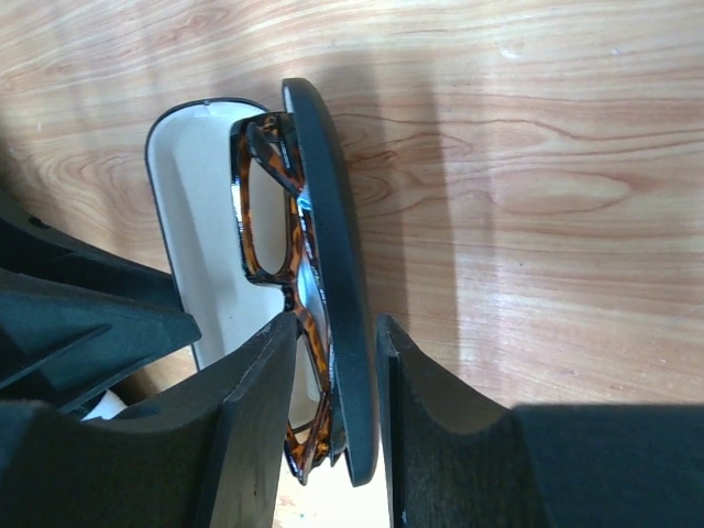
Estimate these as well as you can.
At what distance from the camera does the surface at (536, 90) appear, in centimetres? 14.7
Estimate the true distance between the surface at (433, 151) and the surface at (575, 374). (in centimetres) 9.5
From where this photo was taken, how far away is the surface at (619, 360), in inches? 6.2
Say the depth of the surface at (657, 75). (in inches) 5.0
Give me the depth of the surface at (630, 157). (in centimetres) 13.7
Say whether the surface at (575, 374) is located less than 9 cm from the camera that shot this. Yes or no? No.
